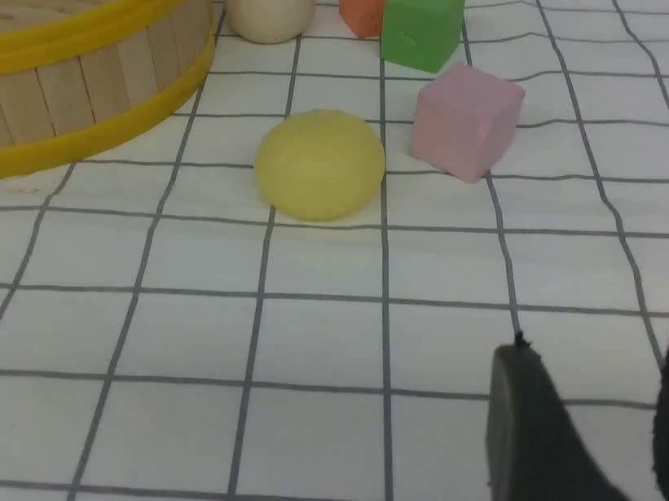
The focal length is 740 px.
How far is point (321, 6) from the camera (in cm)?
46.0
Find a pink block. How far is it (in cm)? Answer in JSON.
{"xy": [468, 103], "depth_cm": 31.7}
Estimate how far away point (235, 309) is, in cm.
28.1
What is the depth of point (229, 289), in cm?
28.9
